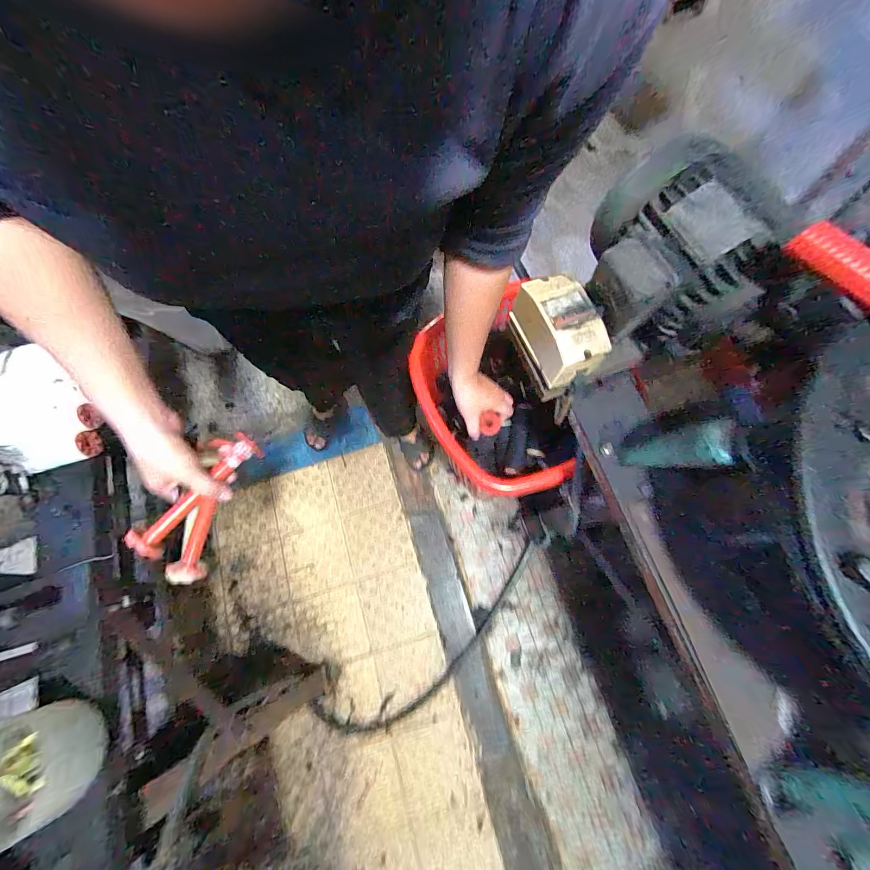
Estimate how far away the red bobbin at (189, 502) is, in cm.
42.7
